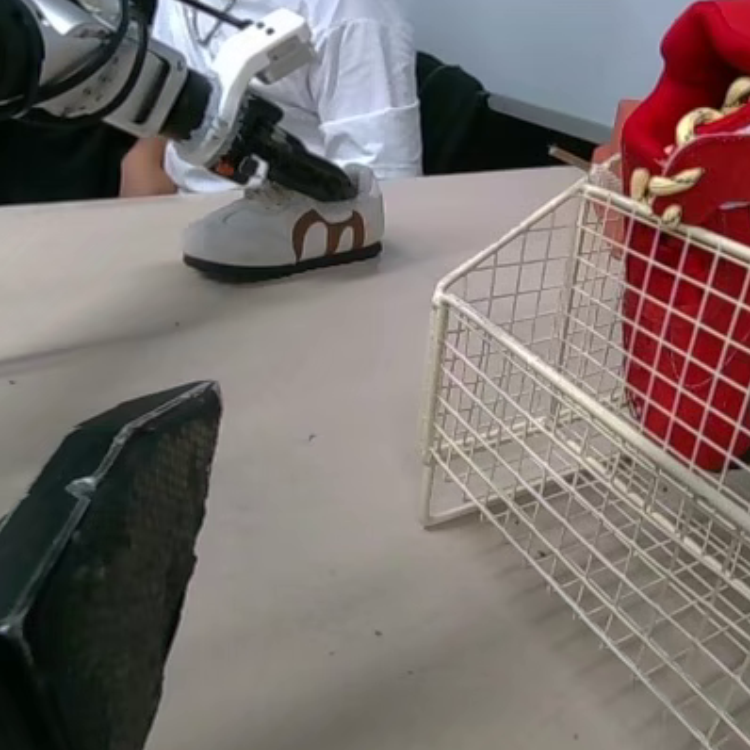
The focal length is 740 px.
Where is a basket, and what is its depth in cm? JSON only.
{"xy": [696, 596], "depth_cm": 27.0}
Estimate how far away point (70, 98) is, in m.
0.394
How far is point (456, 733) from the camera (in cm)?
22.5
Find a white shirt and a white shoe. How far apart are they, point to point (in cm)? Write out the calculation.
White shirt: at (347, 102), depth ≈ 92.1 cm
White shoe: at (276, 232), depth ≈ 50.2 cm
Offset across the image ≈ 21.6 cm
Depth offset = 92.1 - 50.2 = 41.9 cm
Straight-line distance = √(offset across the image² + depth offset²) = √(21.6² + 41.9²) = 47.1 cm
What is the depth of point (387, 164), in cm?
89.1
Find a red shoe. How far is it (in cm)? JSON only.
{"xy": [745, 147], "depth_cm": 22.0}
